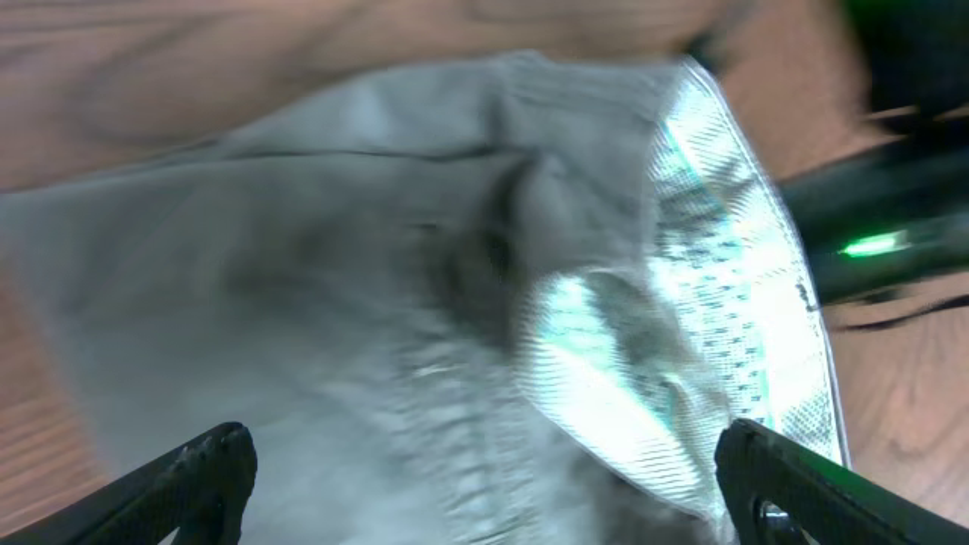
**Question:** left/right distance from the fingertips to the grey cloth near 277,277
Roughly is fine. Tell me briefly.
**Answer:** Close to 0.10 m left.

**Question:** What is the projected distance from the fingertips to the grey cloth near 277,277 along the approach direction? Roughly is fine. Tell me briefly.
**Answer:** About 0.15 m.

